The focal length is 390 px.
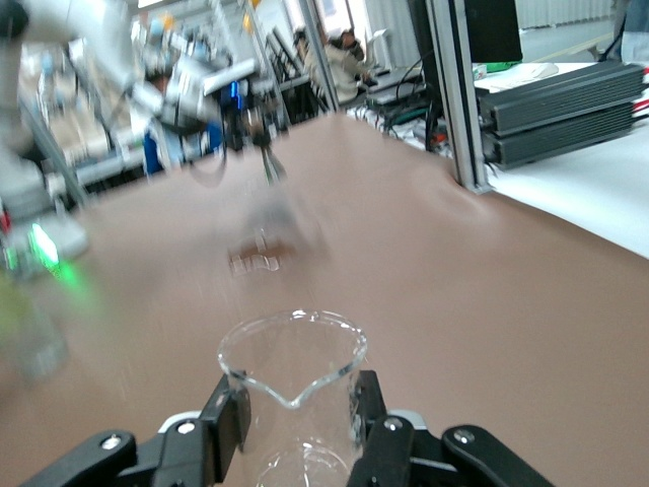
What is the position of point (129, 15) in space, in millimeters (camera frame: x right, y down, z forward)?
(-339, -393, 666)

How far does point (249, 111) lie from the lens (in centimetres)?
60.4

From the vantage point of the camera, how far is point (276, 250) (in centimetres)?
72.0

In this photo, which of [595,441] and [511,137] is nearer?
[595,441]

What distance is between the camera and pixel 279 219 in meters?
0.850

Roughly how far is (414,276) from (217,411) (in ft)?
1.406

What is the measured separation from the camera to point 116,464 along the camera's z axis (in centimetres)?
10.0

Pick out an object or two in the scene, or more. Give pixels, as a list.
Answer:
- glass cup (292, 377)

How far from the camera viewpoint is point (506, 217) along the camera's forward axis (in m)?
0.581

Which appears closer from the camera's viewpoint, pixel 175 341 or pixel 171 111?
pixel 175 341

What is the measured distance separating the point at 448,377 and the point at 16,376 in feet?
2.128

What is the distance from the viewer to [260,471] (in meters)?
0.142

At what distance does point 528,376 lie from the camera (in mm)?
347

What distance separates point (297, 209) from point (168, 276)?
0.987ft

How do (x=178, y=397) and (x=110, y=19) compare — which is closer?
(x=178, y=397)

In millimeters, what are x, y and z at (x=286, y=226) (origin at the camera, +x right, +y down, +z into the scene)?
(-83, -38, 803)

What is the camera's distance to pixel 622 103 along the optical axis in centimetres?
68.9

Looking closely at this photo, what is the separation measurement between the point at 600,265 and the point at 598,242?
4.7 centimetres
